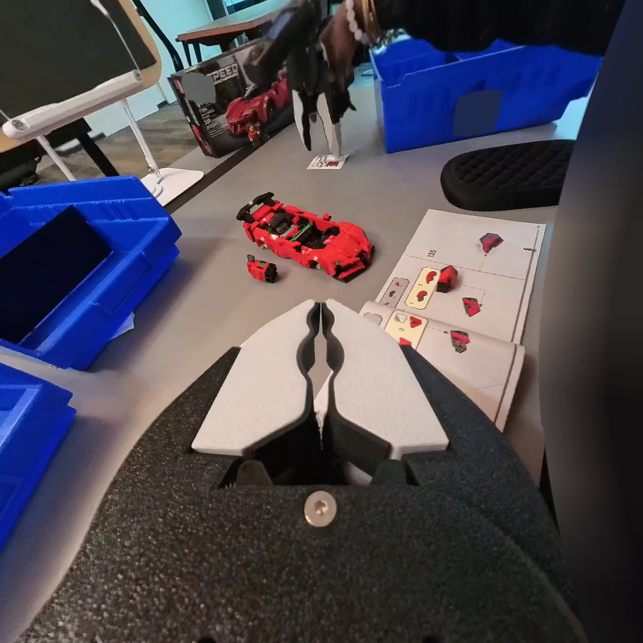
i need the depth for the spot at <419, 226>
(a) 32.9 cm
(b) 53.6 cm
(a)
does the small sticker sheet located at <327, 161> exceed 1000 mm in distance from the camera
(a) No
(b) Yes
(a)
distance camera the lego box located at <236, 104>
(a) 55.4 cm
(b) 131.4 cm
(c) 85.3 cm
(a)
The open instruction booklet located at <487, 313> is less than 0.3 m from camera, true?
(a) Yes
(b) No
(a)
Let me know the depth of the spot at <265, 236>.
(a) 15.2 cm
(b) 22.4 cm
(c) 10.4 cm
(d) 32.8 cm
(d)
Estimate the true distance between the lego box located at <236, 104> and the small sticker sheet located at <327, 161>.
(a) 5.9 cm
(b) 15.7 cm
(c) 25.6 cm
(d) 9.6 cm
(c)
